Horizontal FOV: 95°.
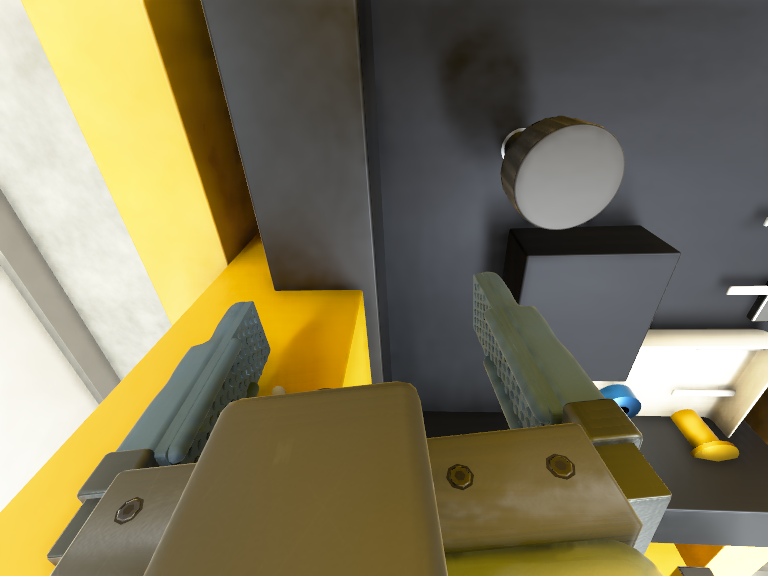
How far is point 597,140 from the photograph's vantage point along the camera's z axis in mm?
163

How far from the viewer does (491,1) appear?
0.207 metres

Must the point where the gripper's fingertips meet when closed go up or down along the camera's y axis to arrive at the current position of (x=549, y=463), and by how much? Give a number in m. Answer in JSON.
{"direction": "down", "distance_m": 0.020}

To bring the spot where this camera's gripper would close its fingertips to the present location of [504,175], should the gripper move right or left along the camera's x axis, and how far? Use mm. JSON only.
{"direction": "right", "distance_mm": 74}

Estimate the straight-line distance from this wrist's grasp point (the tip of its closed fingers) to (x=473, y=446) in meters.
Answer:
0.096

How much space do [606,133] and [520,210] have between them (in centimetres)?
4.9

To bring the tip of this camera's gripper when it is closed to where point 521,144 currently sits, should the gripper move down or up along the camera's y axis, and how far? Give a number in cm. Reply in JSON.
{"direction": "up", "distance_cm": 8.5}

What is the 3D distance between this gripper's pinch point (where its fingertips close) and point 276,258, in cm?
9.3

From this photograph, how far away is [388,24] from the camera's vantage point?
216 millimetres

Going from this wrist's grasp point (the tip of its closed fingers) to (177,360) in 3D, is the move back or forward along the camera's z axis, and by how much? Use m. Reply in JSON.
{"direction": "forward", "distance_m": 0.023}

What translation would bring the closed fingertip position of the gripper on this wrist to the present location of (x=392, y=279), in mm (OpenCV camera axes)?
(15, -19, 154)

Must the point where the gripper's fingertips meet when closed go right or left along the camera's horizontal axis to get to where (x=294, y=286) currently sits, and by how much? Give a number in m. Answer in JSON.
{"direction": "left", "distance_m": 0.051}

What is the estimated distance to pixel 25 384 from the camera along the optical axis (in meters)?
1.356

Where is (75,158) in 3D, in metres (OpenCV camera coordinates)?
(-1.034, -0.434, 1.175)

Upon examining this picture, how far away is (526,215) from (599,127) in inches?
1.92

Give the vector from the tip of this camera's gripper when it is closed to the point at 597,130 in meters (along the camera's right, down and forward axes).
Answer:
(0.106, -0.084, 0.003)

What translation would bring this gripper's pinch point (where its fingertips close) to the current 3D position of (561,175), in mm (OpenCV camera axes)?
(95, -67, 15)

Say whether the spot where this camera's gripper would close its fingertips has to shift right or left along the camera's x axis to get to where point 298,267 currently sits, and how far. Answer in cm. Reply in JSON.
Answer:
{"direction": "left", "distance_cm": 4.7}

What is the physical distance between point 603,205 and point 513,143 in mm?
56

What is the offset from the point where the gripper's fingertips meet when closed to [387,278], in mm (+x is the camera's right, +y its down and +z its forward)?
(11, -20, 153)
